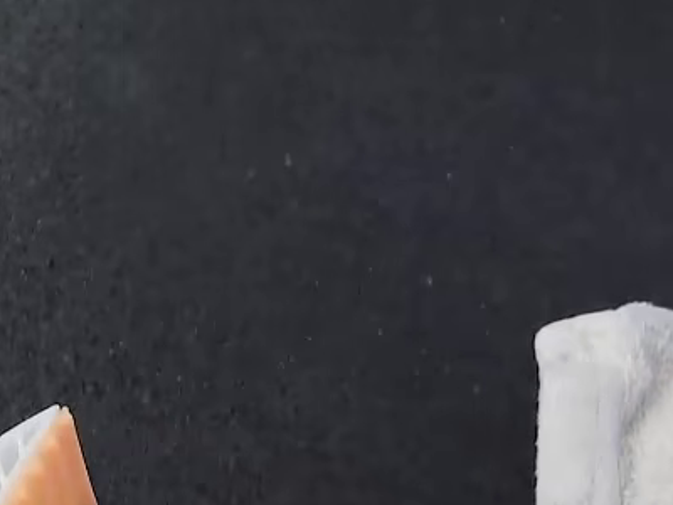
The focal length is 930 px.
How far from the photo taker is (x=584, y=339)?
8.25 inches

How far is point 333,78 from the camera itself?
0.25 meters

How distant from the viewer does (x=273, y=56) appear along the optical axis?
25.2 cm

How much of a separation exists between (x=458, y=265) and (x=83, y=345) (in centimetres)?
9.3

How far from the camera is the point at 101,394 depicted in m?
0.20

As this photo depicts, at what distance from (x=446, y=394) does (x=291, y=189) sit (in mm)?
65

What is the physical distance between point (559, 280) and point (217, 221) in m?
0.09

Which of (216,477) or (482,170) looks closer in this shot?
(216,477)

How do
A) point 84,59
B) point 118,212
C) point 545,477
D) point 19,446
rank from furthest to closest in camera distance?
point 84,59 > point 118,212 > point 545,477 > point 19,446

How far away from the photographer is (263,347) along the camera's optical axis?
0.693 ft

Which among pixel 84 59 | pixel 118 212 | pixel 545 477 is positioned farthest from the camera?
pixel 84 59

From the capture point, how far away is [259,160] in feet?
0.77

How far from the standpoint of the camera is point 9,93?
245mm

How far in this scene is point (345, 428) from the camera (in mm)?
203

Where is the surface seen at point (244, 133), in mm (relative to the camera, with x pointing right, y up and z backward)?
(-24, 31, -239)

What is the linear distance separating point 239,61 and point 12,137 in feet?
0.22

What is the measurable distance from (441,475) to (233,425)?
47 millimetres

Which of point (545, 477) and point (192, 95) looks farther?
point (192, 95)

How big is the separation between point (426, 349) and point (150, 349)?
0.06 metres

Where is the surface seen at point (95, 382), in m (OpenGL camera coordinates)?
(-0.057, -0.030, -0.206)

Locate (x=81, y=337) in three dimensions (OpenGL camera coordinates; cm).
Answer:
(-6.1, -2.0, -21.1)

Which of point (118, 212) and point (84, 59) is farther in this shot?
point (84, 59)

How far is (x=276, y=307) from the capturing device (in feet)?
0.71
